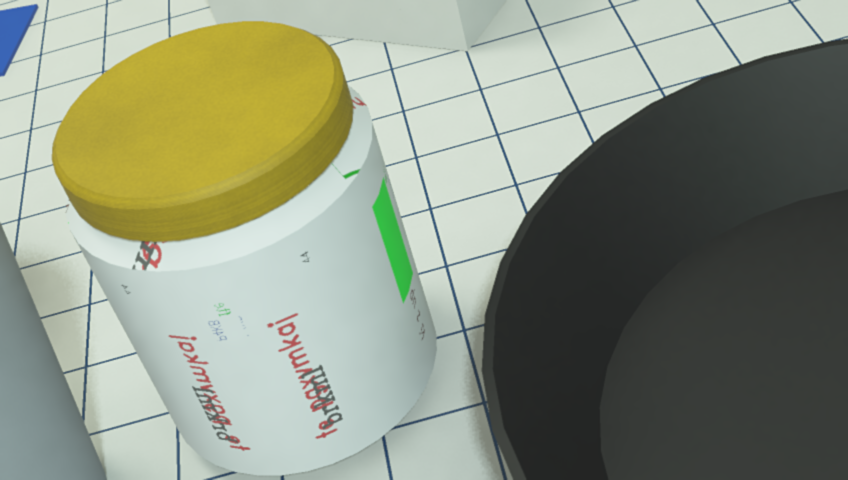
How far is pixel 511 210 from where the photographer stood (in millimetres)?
448

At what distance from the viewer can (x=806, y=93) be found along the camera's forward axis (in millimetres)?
407

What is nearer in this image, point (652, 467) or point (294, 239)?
point (294, 239)

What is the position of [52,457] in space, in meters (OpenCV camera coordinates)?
(-0.105, 0.061, 0.353)

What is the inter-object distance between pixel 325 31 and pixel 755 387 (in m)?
0.280

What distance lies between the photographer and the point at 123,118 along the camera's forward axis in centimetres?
33.8

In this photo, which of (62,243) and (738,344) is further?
(62,243)

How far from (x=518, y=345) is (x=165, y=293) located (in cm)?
9.8

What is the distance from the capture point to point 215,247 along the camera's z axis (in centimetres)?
31.6

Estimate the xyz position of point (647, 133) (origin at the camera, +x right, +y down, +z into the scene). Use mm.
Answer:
(71, -34, 399)

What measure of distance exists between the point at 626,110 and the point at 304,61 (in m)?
0.175

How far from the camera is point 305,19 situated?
56.2cm

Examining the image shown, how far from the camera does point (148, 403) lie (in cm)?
41.6

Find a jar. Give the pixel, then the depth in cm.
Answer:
(250, 244), 31.6 cm

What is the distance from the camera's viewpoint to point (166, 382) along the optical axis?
1.180 ft

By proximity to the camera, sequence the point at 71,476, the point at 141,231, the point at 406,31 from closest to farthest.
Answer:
the point at 141,231 → the point at 71,476 → the point at 406,31

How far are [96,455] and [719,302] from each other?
0.651 feet

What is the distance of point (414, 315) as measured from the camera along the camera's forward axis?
37.4 cm
